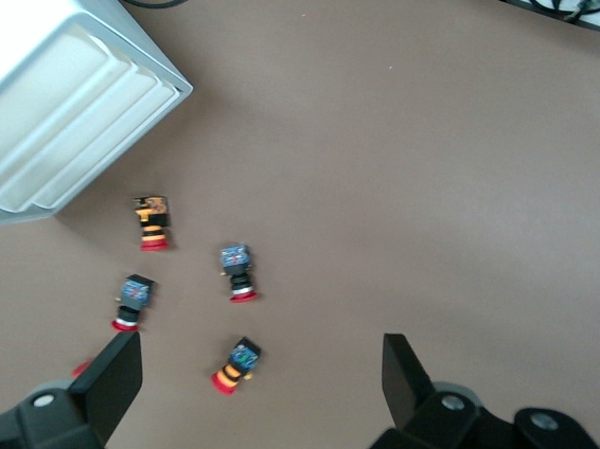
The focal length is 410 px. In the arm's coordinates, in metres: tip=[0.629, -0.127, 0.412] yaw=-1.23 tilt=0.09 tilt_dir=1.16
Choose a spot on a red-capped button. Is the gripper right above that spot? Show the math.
Red-capped button: at (234, 364)
Spot straight below the gripper: (299, 236)
Offset right in the image ≈ -0.094 m
Offset up in the image ≈ -0.178 m
Image right, in the arm's axes = (cos(yaw), sin(yaw)) = (cos(-1.23), sin(-1.23)) = (0.334, -0.942)
Image up, in the arm's axes = (-sin(yaw), cos(yaw)) = (0.942, 0.334)
Move = offset right × image right + offset up × image up = -0.094 × (0.334, -0.942) + (-0.178) × (0.942, 0.334) = (-0.199, 0.029) m
Goal = tip + move = (0.629, -0.127) + (-0.199, 0.029) = (0.430, -0.098) m
Distance to move = √((-0.199)² + 0.029²) = 0.201 m
Lined up (within 0.02 m)? 0.201 ≥ 0.02, so no
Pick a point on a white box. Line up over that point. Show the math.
White box: at (39, 103)
Spot straight below the gripper: (299, 236)
Offset right in the image ≈ -0.217 m
Offset up in the image ≈ 0.148 m
Image right, in the arm's axes = (cos(yaw), sin(yaw)) = (cos(-1.23), sin(-1.23)) = (0.334, -0.942)
Image up, in the arm's axes = (-sin(yaw), cos(yaw)) = (0.942, 0.334)
Move = offset right × image right + offset up × image up = -0.217 × (0.334, -0.942) + 0.148 × (0.942, 0.334) = (0.067, 0.254) m
Goal = tip + move = (0.629, -0.127) + (0.067, 0.254) = (0.696, 0.127) m
Distance to move = √(0.067² + 0.254²) = 0.263 m
Lined up already (within 0.02 m)? 0.263 ≥ 0.02, so no
